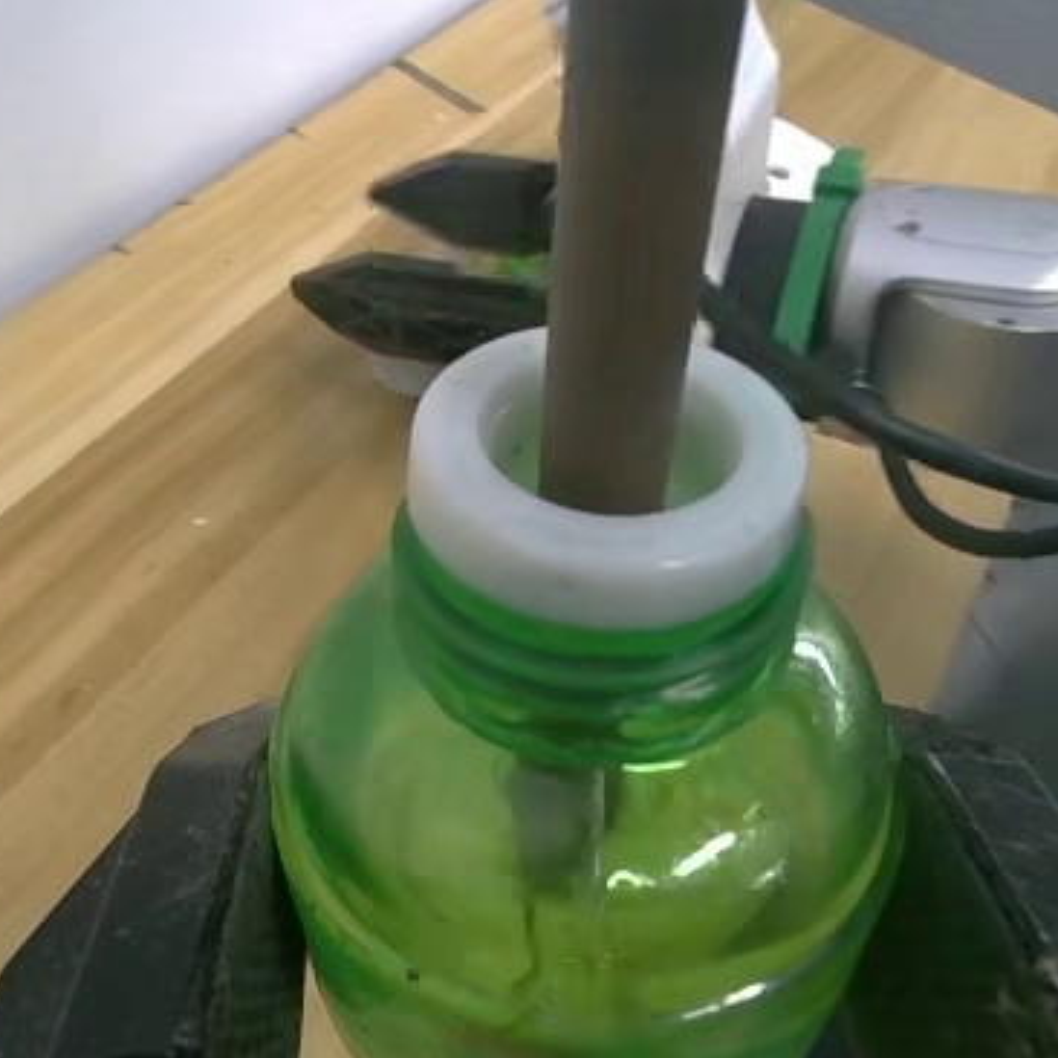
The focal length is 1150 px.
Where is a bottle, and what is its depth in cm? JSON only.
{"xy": [591, 825], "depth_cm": 6.4}
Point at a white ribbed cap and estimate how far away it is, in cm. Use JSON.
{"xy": [565, 565], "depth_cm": 5.8}
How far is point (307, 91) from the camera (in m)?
0.441
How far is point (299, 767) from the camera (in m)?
0.074
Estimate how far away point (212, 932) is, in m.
0.065
